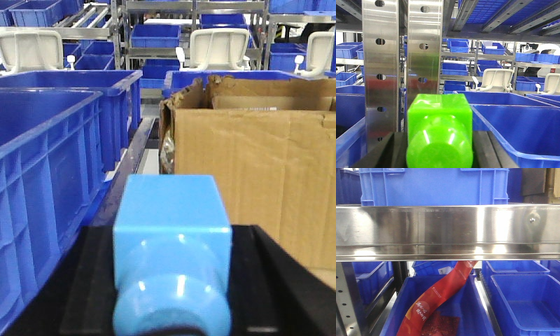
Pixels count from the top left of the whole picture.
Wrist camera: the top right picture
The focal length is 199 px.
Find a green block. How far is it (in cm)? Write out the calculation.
Pixel: (439, 116)
Endpoints: (408, 141), (472, 140)
Size in pixels = √((472 − 408)² + (141 − 140)²) = 64 px
Physical size ≈ 3.0 cm
Depth = focal length × physical size / size in pixels = 199 × 3.0 / 64 = 9.3 cm
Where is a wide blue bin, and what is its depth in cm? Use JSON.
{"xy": [521, 133], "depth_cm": 67.2}
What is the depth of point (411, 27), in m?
0.255
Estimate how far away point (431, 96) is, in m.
0.123
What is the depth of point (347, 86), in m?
1.040
